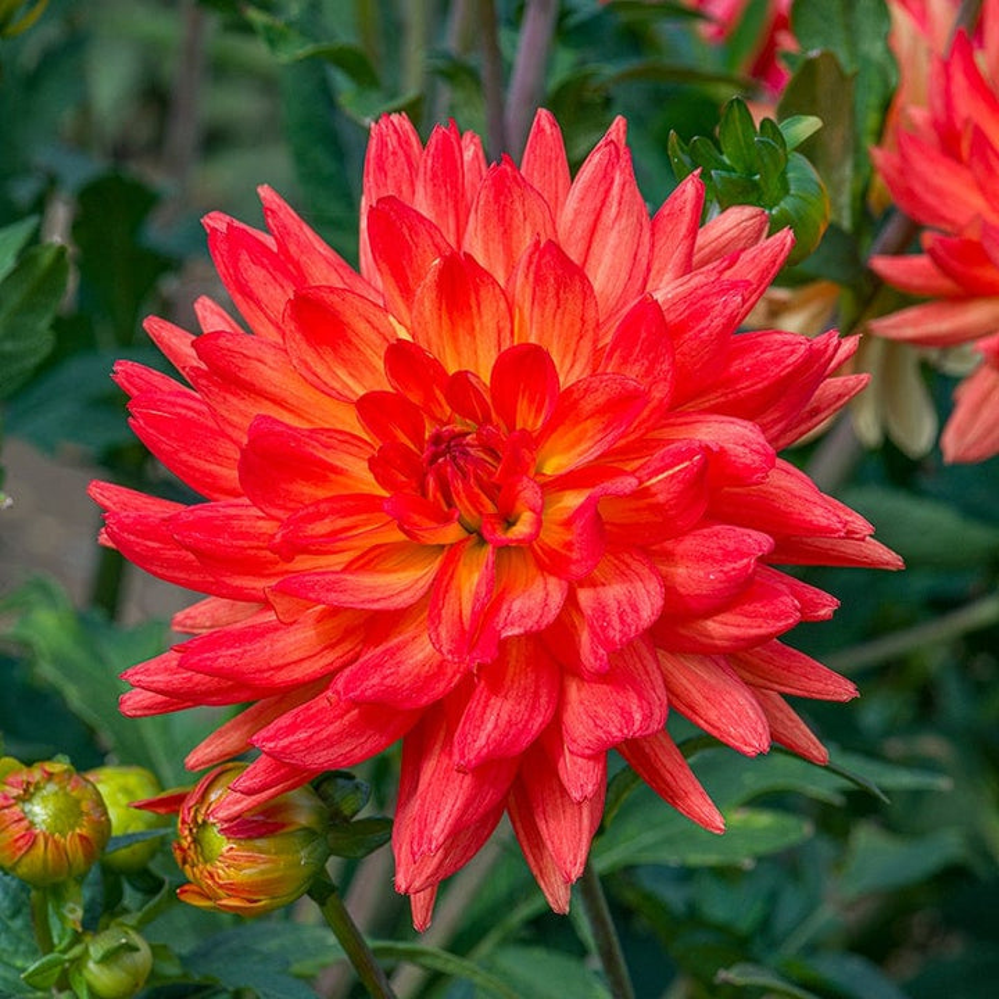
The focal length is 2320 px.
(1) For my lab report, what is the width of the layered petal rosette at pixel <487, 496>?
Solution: Around 13.0 centimetres across.
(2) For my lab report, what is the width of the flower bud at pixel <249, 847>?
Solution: Around 2.5 centimetres across.
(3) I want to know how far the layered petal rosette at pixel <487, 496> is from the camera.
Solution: Somewhere near 39.2 centimetres.
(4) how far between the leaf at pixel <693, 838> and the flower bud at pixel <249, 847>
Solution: 17.0 centimetres or so.
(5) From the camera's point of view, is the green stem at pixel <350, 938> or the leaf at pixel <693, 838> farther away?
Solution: The leaf.
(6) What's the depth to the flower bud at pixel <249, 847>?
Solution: Its depth is about 38.5 centimetres.
